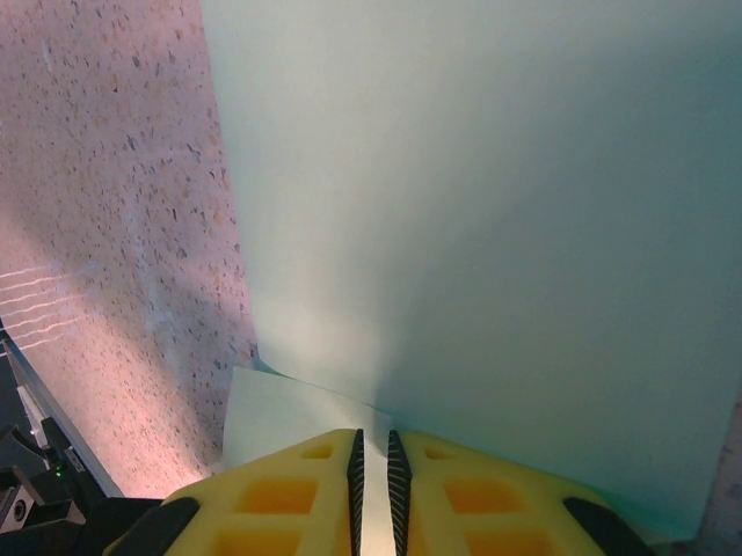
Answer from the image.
Is the paper near x=274, y=411 on the gripper's right or left side?
left
Would the paper near x=274, y=411 remain out ahead of the end effector after it moves 4 centimetres forward? Answer yes or no.
No
